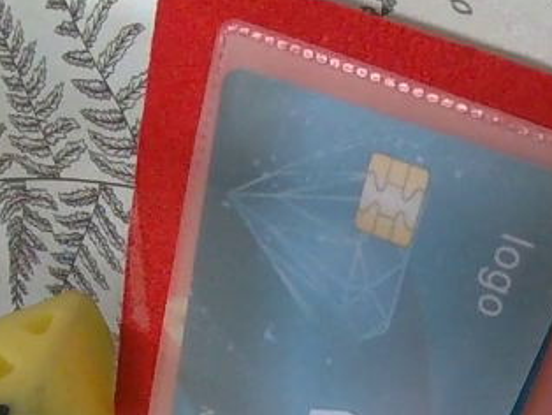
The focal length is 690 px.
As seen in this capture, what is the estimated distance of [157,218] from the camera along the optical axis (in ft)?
0.391

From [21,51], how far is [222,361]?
0.078 meters

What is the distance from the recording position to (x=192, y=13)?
11.0cm

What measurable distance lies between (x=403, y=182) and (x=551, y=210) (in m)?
0.020

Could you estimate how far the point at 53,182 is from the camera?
0.493 feet

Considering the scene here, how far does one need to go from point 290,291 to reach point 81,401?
1.56 inches

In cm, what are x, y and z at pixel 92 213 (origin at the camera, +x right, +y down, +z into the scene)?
(-3.6, 0.2, 14.5)

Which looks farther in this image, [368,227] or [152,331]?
[152,331]

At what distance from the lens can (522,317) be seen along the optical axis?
0.282ft

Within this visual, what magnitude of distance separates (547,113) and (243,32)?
0.152 ft

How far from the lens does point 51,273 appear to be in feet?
0.510

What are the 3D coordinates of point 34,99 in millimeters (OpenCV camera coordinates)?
(-48, -21, 150)

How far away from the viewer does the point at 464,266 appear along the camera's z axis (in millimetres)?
90

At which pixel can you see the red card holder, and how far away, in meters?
[408,48], 0.092 meters

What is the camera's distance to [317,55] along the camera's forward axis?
99 millimetres

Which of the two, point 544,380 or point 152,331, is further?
point 152,331

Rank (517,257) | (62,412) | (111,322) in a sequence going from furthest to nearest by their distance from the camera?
(111,322)
(62,412)
(517,257)

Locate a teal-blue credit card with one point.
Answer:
[375, 331]

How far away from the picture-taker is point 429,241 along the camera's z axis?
0.302 ft
